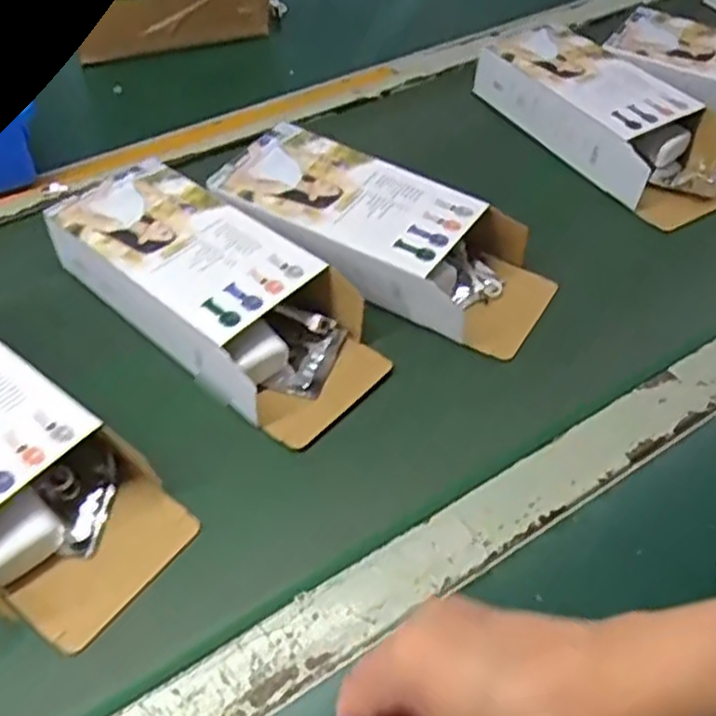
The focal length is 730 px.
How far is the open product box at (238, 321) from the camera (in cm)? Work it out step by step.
Opposite edges: (95, 185), (355, 403)
True size ≈ 23.5 cm
Apparent size = √((355 - 95)² + (403 - 185)²) = 339 px
Distance = focal length × true size / apparent size = 730 × 23.5 / 339 = 50.6 cm
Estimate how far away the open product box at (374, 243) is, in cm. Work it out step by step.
Opposite edges: (236, 159), (545, 312)
True size ≈ 25.9 cm
Apparent size = √((545 - 236)² + (312 - 159)²) = 345 px
Distance = focal length × true size / apparent size = 730 × 25.9 / 345 = 54.8 cm
